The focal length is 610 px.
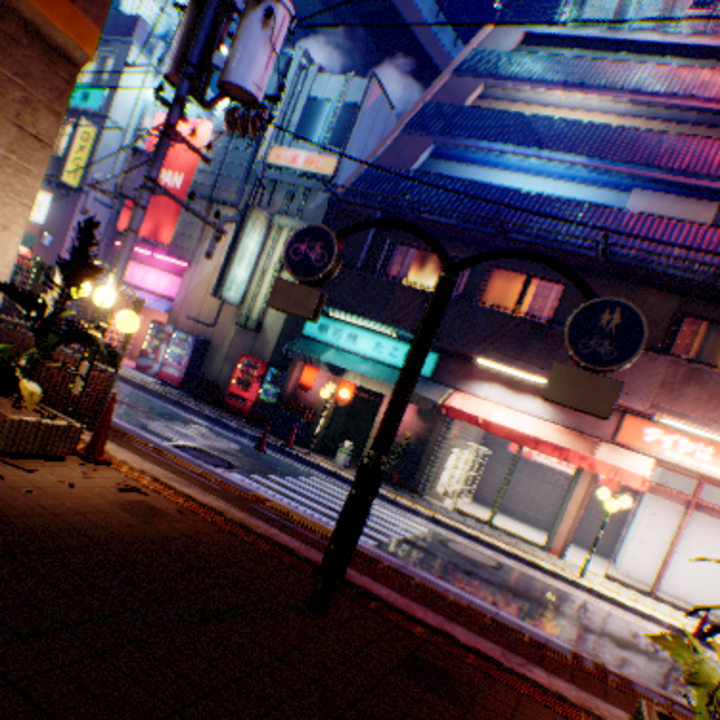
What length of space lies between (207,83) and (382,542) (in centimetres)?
878

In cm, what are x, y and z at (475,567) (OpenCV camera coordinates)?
(220, 406, 1179)

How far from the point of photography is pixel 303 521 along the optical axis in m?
8.92

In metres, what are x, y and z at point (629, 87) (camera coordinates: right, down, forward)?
(8.12, -8.25, 20.88)

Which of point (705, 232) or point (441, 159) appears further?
point (441, 159)

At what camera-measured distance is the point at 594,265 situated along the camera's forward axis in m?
16.5

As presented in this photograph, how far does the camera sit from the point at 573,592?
43.6 ft

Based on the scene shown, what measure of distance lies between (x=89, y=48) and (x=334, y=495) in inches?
376

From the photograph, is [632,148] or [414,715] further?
[632,148]

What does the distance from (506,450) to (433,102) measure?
12220 mm

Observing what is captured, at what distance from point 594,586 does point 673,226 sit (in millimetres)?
8966

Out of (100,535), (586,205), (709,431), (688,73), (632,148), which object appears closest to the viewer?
(100,535)

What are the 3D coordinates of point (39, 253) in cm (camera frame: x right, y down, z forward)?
(-1313, -428, 2434)

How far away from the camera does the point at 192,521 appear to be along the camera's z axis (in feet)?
20.3

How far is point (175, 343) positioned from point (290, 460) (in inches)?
336

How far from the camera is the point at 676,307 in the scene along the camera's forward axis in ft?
53.4

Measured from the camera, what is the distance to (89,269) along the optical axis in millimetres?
6361

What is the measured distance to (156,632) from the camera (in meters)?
3.60

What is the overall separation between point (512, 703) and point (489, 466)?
1838 cm

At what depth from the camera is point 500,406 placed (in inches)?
664

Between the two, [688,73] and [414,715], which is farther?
[688,73]

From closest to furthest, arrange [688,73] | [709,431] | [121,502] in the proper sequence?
[121,502]
[709,431]
[688,73]

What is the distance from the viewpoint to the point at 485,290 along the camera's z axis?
18.5 meters
